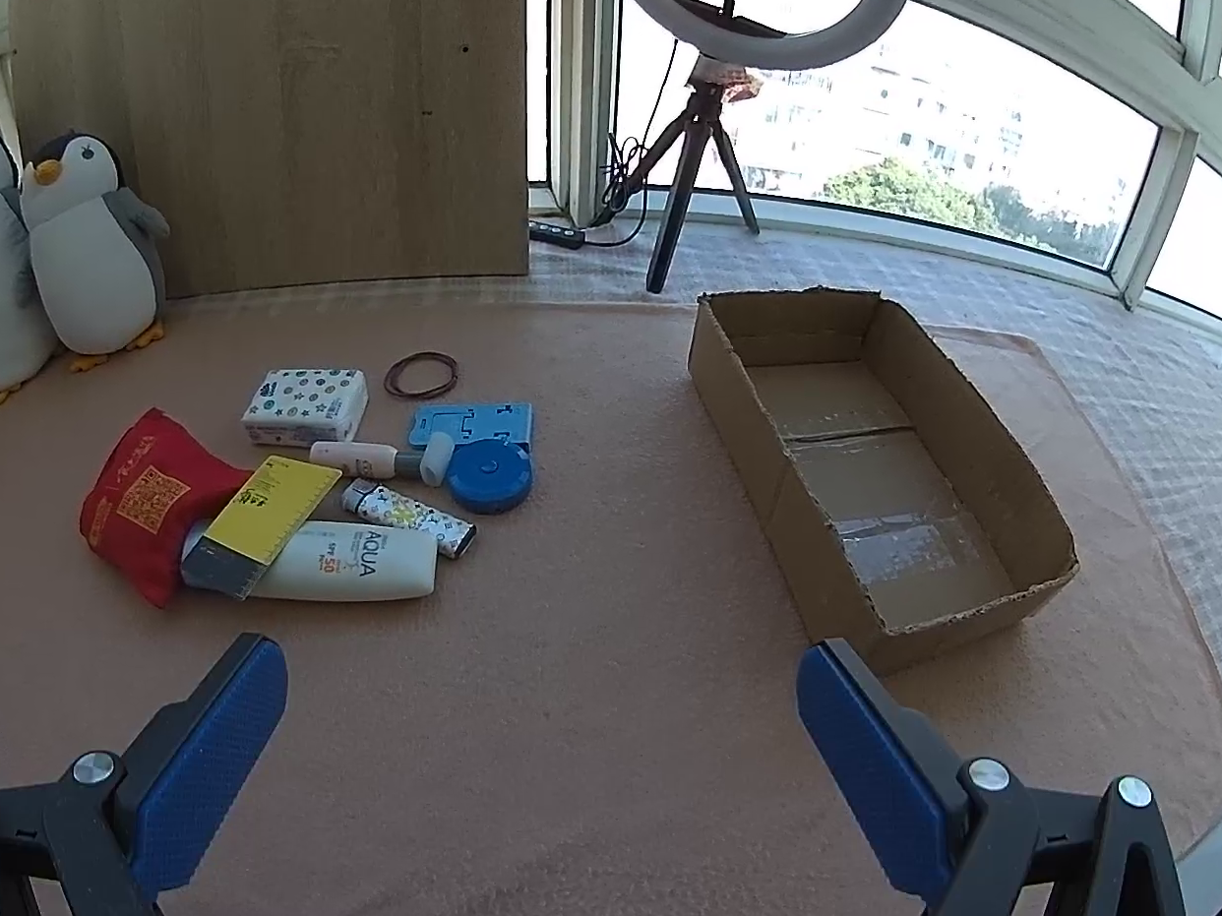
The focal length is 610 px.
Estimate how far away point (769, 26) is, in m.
0.37
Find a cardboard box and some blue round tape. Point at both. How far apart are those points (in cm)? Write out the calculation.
Cardboard box: pixel (916, 530), depth ≈ 32.4 cm
Blue round tape: pixel (489, 477), depth ≈ 34.8 cm
Offset across the image ≈ 26.5 cm
Depth offset = 34.8 - 32.4 = 2.4 cm
Distance = √(offset across the image² + depth offset²) = √(26.5² + 2.4²) = 26.6 cm
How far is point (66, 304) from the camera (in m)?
0.41
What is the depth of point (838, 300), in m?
0.40
